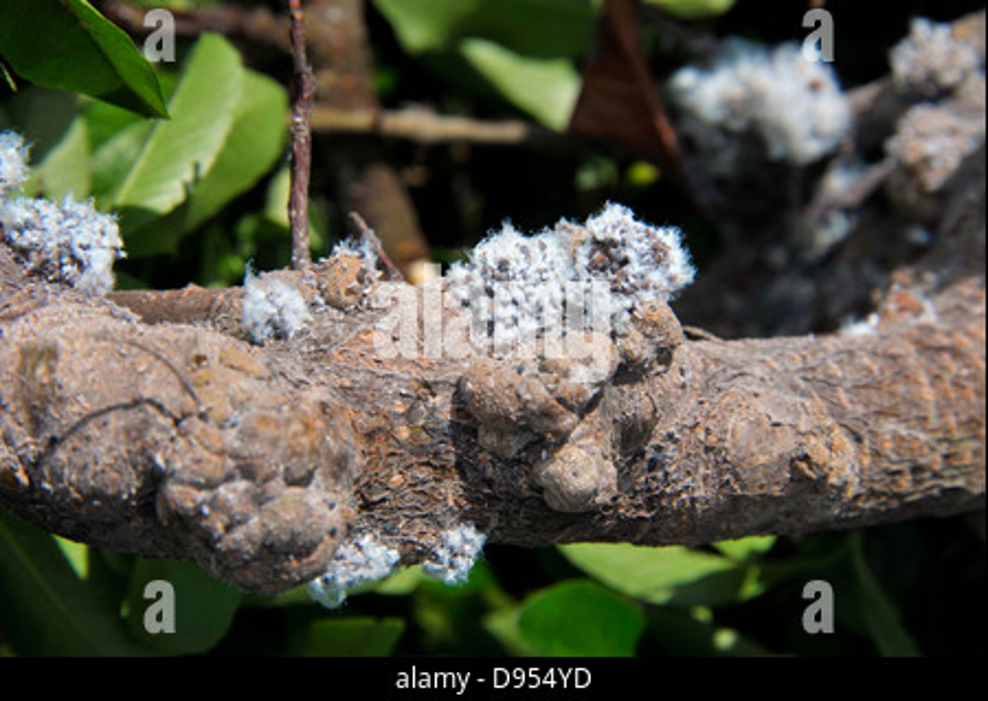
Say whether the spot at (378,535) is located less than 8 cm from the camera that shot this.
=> no
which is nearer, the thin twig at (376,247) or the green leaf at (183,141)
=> thin twig
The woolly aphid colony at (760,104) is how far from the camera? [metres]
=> 0.218
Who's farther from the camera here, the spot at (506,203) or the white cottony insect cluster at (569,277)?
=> spot at (506,203)
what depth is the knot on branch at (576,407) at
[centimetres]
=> 13.6
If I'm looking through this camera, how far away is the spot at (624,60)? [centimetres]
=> 22.0
